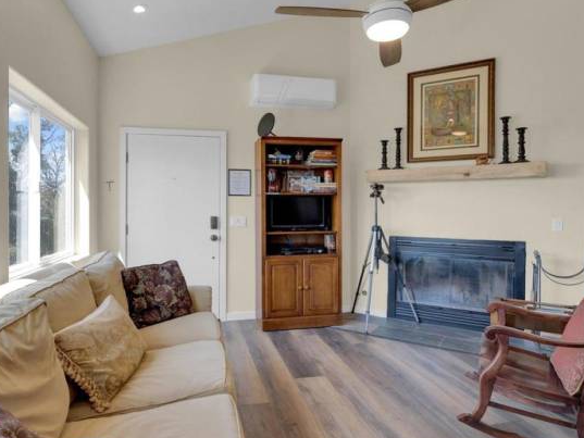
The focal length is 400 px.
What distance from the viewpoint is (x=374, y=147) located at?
454cm

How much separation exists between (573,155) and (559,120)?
336 millimetres

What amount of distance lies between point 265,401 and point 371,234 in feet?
7.93

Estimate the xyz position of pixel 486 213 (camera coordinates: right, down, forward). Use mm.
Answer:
(1875, -53, 3962)

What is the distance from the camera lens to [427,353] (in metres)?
3.53

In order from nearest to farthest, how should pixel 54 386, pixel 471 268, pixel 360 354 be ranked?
1. pixel 54 386
2. pixel 360 354
3. pixel 471 268

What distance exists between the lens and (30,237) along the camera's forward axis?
2910mm

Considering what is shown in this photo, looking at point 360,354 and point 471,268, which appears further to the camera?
point 471,268

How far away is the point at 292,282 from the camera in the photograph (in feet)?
13.9

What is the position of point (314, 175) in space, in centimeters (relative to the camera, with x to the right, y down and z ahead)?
(25, -49, 454)

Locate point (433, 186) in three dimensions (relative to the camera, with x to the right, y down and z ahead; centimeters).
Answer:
(145, -34, 420)

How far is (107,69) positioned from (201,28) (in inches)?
42.4

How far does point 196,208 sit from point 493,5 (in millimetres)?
3533

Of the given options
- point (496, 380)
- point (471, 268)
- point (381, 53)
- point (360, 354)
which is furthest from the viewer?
point (471, 268)

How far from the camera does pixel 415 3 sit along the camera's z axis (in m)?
2.37

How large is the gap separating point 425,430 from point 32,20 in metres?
3.43

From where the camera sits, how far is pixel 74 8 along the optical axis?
3223 mm

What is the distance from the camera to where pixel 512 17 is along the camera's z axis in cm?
377

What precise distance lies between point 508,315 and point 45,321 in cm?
263

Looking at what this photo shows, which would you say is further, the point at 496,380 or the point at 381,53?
the point at 381,53

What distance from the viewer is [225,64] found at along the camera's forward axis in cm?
443

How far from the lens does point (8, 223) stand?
2.24 metres

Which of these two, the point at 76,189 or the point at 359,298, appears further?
the point at 359,298
